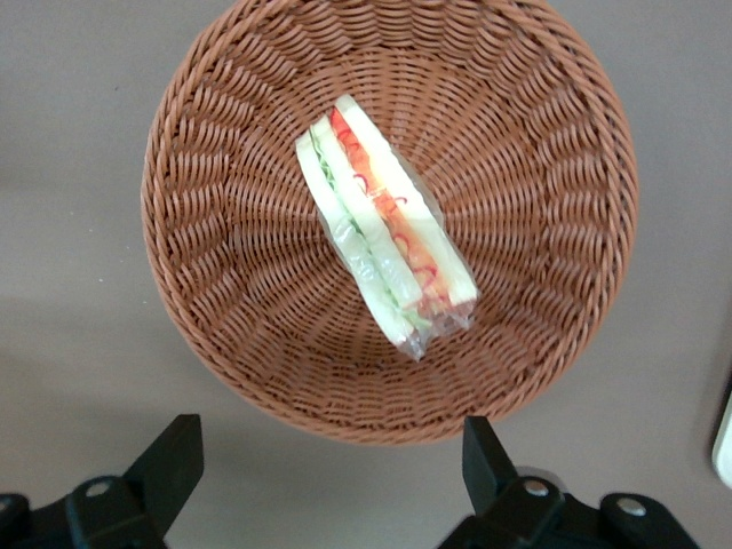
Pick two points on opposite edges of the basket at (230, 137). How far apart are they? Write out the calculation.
Physical size: about 28.9 cm
Edges: (143, 222), (635, 222)
Size in the image = 635 - 143 = 492 px
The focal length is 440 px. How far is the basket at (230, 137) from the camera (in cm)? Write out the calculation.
Distance from the camera = focal length * physical size / size in the image = 440 * 28.9 / 492 = 25.8 cm
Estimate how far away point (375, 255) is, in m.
0.21
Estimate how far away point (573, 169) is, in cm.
26.8
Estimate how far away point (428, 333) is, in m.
0.20
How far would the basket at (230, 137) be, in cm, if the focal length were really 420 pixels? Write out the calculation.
Distance from the camera = focal length * physical size / size in the image = 420 * 28.9 / 492 = 24.7 cm
